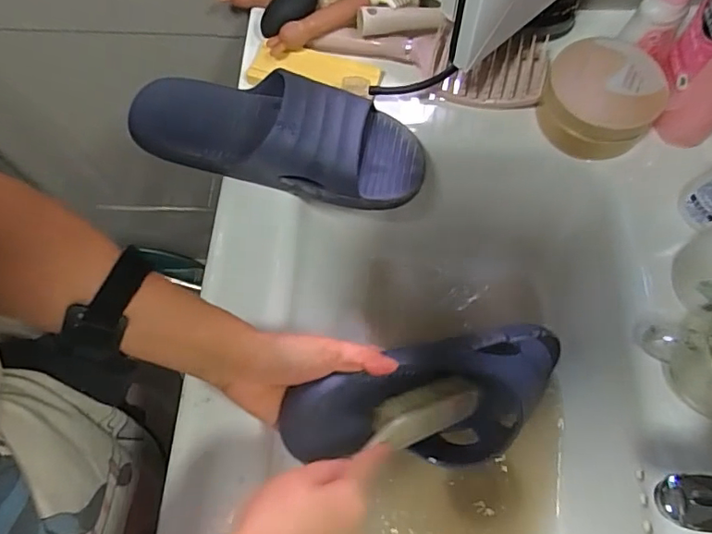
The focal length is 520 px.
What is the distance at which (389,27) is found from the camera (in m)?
0.519

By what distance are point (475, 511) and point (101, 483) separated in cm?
33.3

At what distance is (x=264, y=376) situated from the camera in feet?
1.185

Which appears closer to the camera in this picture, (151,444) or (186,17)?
(151,444)

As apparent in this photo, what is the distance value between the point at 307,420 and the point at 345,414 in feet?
0.107

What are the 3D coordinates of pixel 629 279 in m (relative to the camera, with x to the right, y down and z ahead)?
(0.288, 0.013, 0.544)

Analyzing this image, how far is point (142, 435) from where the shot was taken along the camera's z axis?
1.822 ft

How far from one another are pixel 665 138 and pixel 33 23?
2.443 ft

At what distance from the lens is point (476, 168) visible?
0.552m

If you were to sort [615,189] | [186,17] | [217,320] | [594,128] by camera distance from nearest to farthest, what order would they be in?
[217,320]
[594,128]
[615,189]
[186,17]

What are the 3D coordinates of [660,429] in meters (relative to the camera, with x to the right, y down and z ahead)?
(0.247, 0.132, 0.418)

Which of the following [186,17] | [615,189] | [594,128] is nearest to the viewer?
[594,128]

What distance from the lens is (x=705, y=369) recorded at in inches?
15.71

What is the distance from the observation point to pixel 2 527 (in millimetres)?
282

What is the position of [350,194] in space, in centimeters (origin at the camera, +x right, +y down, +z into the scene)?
(-0.5, -6.6, 47.2)

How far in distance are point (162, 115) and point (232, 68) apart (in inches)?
9.20

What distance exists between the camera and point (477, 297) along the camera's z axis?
587 mm

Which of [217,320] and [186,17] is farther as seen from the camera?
[186,17]

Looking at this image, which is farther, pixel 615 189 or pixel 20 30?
pixel 20 30

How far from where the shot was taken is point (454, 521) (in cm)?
49.2

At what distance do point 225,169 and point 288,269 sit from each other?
0.142 metres

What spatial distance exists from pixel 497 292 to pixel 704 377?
0.732ft

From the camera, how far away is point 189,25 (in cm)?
64.9
